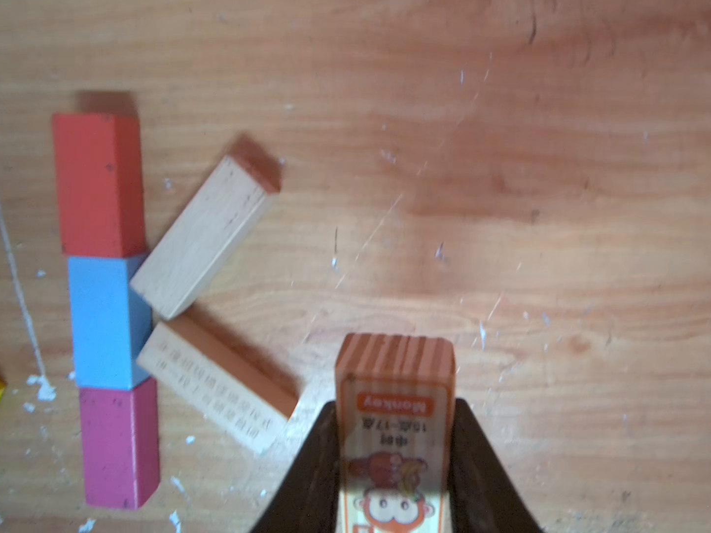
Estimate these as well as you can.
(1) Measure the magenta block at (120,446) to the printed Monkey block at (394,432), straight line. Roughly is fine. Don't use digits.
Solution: Seven inches
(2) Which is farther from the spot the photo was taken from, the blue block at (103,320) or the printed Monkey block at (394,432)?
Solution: The blue block
